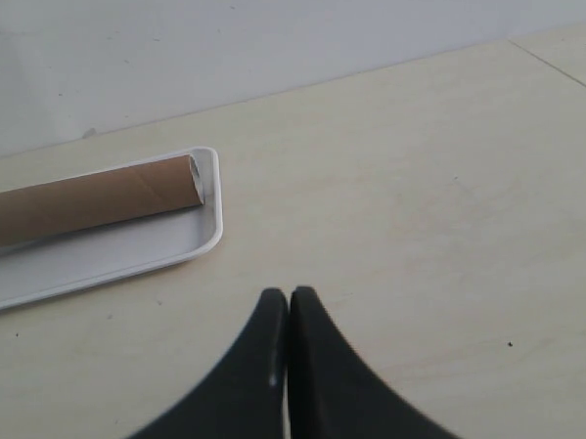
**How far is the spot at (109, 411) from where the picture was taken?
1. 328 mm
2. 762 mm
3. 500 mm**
1.

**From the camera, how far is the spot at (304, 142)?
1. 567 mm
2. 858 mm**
1.

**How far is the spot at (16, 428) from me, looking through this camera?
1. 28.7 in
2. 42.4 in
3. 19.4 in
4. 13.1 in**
4.

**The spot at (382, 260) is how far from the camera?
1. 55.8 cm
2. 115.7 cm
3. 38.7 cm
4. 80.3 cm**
3.

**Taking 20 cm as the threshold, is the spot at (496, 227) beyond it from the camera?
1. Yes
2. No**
1.

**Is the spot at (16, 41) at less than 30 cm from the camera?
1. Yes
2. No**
2.

